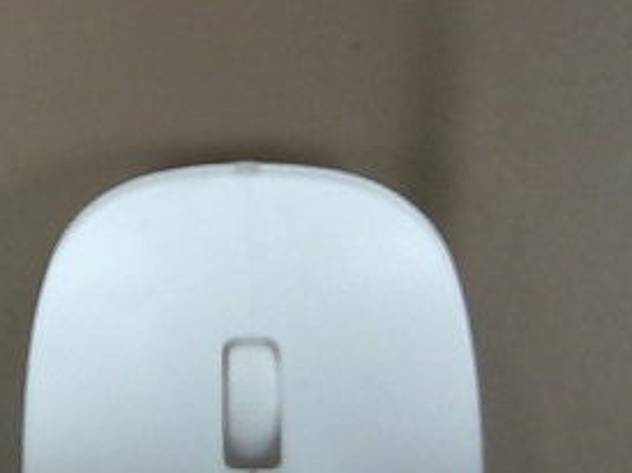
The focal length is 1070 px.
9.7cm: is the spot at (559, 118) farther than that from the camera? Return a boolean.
True
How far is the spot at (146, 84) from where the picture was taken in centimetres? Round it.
14
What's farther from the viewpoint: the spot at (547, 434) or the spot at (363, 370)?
spot at (547, 434)
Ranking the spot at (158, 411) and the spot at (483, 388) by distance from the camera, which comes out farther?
spot at (483, 388)
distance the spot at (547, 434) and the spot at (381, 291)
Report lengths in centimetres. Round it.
4
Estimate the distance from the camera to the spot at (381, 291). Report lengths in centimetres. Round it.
14
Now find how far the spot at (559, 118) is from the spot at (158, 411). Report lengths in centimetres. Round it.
7
